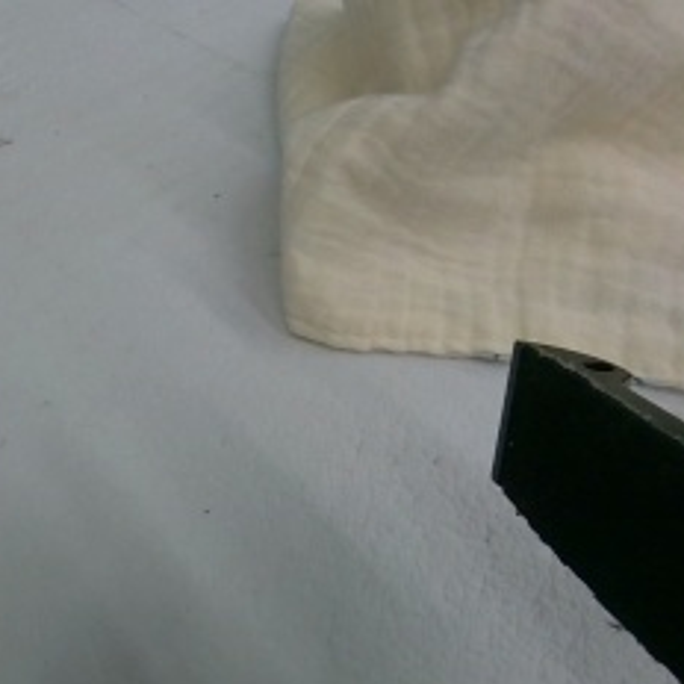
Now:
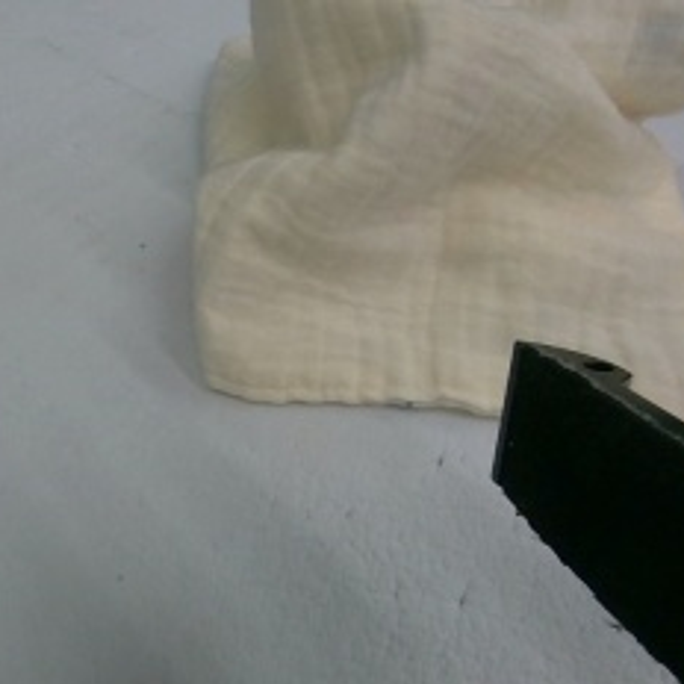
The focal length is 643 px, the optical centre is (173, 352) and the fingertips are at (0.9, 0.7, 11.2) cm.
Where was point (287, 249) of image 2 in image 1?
[381, 194]
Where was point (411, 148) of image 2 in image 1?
[520, 92]
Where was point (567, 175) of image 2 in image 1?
[664, 135]
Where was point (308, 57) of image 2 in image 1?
[409, 1]
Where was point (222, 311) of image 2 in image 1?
[310, 254]
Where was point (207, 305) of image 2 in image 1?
[296, 247]
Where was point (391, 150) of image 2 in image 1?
[500, 92]
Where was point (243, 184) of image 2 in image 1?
[339, 125]
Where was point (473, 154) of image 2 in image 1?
[575, 105]
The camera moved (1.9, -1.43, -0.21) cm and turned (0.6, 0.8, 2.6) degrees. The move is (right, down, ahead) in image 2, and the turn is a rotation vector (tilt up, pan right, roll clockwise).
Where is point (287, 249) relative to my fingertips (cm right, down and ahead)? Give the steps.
Match in image 1: (381, 194)
Lens distortion: small
Without the rotation = (381, 194) rotated by (-0.6, -0.8, -2.6) degrees = (363, 193)
Shift in x = 363 − 287 = 76 px
Pixels from centre = 363 − 173 = 190 px
Depth = (focal length × move right − pixels from centre × move ahead) ÷ shift = (643 × 1.9 − 190 × (-0.21)) ÷ 76 = (1221.7 − (-39.9)) ÷ 76 = 1261.6 ÷ 76 = 16.6 cm
Right of the camera = (x − centre x) × depth ÷ focal length = (287 − 173) × 16.6 ÷ 643 = 2.9 cm
Down from the camera = (y − centre y) × depth ÷ focal length = (249 − 352) × 16.6 ÷ 643 = -2.7 cm
From the fingertips = (right, down, depth) − fingertips = (2.9, -2.7, 16.6) − (0.9, 0.7, 11.2) = (2.0, -3.4, 5.4) cm
Is that point where the fingertips would close? no
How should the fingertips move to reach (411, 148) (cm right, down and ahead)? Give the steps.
Match in image 1: (520, 92)
Lens distortion: small
Without the rotation = (520, 92) rotated by (-0.6, -0.8, -2.6) degrees = (495, 87)
Shift in x = 495 − 411 = 84 px
Pixels from centre = 495 − 173 = 322 px
Depth = (focal length × move right − pixels from centre × move ahead) ÷ shift = (643 × 1.9 − 322 × (-0.21)) ÷ 84 = (1221.7 − (-67.62)) ÷ 84 = 1289.32 ÷ 84 = 15.3 cm
Right of the camera = (x − centre x) × depth ÷ focal length = (411 − 173) × 15.3 ÷ 643 = 5.7 cm
Down from the camera = (y − centre y) × depth ÷ focal length = (148 − 352) × 15.3 ÷ 643 = -4.9 cm
From the fingertips = (right, down, depth) − fingertips = (5.7, -4.9, 15.3) − (0.9, 0.7, 11.2) = (4.8, -5.6, 4.1) cm
Is that point where the fingertips would close? no
